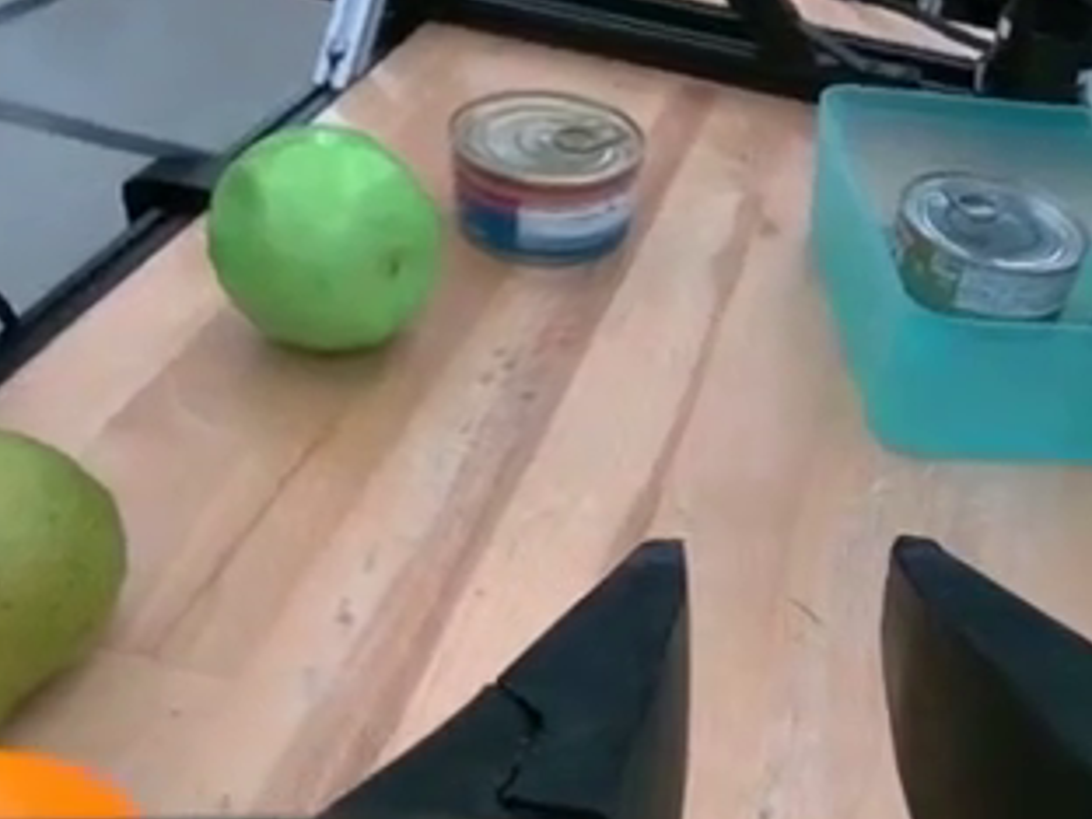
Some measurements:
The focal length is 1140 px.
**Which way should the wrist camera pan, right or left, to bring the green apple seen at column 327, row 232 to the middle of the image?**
left

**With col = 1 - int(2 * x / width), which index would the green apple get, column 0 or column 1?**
column 1

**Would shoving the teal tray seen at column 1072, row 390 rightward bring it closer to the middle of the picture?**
no

